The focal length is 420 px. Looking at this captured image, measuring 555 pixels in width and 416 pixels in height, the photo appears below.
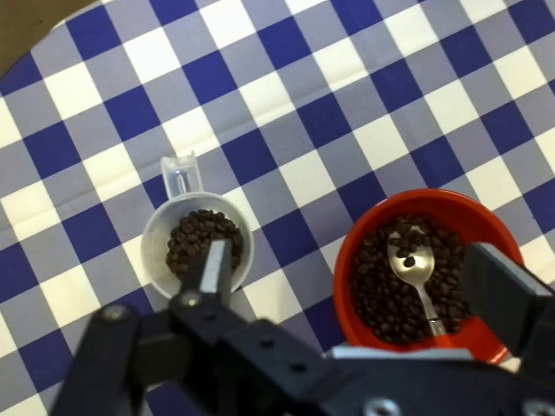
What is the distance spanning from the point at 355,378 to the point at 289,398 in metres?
0.013

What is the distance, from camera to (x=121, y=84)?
0.400 meters

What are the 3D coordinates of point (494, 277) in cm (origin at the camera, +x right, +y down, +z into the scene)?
(7.0, 2.2, 14.0)

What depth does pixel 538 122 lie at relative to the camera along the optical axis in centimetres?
43.0

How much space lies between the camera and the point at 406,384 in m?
0.089

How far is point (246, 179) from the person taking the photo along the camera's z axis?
0.402 m

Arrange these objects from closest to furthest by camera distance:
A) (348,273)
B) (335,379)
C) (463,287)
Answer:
1. (335,379)
2. (463,287)
3. (348,273)

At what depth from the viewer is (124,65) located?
40.1cm

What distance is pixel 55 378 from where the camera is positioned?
0.376 m

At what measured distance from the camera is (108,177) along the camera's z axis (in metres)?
0.393

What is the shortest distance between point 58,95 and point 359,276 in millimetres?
328

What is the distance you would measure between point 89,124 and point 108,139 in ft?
0.076

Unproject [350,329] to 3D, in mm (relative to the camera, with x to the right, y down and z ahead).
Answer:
(59, 98, 346)

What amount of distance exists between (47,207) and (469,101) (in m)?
0.418

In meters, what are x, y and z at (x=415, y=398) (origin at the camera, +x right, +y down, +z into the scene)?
(0.027, 0.038, 0.085)

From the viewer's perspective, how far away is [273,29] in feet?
1.362

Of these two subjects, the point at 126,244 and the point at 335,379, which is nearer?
the point at 335,379

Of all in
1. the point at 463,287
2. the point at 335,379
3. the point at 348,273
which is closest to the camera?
the point at 335,379

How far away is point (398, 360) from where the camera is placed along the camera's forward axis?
0.319 ft

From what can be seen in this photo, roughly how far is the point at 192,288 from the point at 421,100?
36.5 cm

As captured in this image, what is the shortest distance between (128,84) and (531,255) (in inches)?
16.52

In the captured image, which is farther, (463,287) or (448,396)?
(463,287)

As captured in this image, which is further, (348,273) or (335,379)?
(348,273)
